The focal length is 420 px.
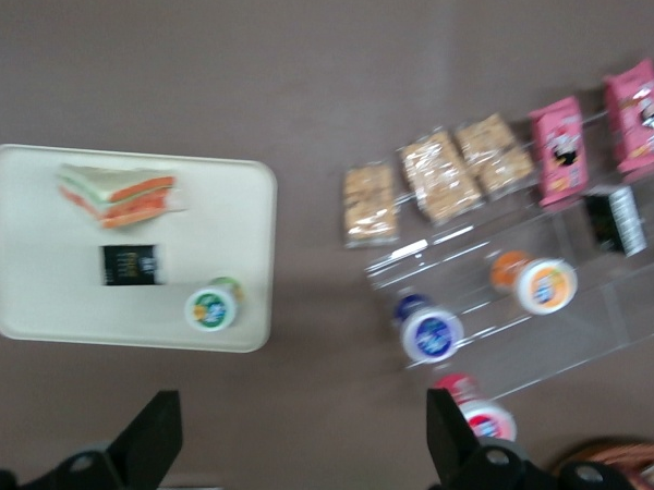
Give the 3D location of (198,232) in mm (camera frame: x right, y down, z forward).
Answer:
(-176, -17, 579)

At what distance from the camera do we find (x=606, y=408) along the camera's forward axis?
0.62 m

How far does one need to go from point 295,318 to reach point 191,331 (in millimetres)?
149

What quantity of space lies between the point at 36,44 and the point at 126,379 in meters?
0.47

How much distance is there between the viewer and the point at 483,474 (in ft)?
0.29

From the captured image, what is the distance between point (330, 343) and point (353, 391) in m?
0.08

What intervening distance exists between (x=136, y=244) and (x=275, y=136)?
24.1 cm

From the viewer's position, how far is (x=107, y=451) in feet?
0.34

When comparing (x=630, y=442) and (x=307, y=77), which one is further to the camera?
(x=630, y=442)

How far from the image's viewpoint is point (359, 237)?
53.2cm

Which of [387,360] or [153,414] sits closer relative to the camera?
[153,414]

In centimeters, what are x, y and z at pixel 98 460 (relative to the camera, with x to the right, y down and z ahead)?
(-5.3, 5.0, 9.8)

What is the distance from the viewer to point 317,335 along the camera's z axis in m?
0.60

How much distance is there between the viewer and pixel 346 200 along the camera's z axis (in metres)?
0.54

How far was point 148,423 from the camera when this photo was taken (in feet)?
0.38

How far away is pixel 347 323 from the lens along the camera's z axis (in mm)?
599

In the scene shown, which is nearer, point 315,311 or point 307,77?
point 307,77
